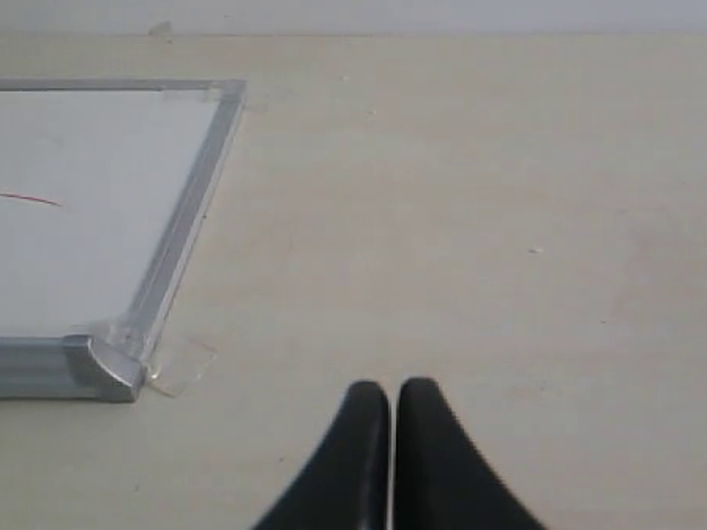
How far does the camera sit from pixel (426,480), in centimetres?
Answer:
8.8 centimetres
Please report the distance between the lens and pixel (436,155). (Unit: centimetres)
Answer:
48.7 centimetres
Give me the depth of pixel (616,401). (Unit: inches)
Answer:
12.8 inches
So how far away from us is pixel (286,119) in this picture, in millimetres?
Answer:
534 millimetres
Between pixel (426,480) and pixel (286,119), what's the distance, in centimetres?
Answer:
46.7 centimetres
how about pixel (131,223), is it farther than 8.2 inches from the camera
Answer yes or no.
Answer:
yes
